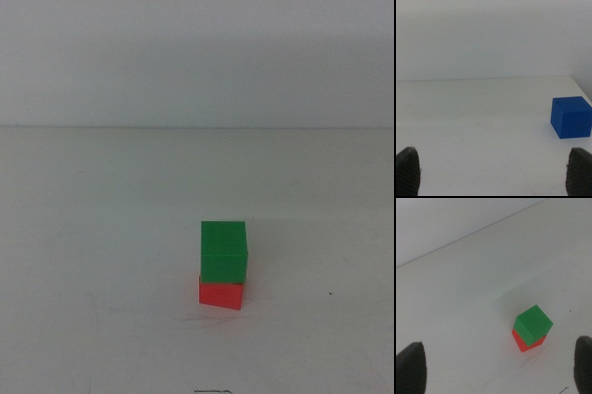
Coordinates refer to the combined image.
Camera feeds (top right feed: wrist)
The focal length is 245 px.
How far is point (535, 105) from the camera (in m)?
0.51
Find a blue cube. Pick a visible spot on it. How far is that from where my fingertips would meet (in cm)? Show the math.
Where the fingertips would meet: at (492, 165), depth ~ 11.9 cm
Blue cube: at (572, 116), depth ~ 37.8 cm
Ahead = object depth - fingertip depth = 37.8 - 11.9 = 25.9 cm
Right of the fingertips ~ 13.9 cm
Down from the fingertips ~ -0.5 cm
Distance = sqrt(ahead**2 + right**2 + down**2) = sqrt(25.9**2 + 13.9**2 + (-0.5)**2) = 29.4 cm
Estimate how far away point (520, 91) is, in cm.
56.9
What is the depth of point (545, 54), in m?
0.62
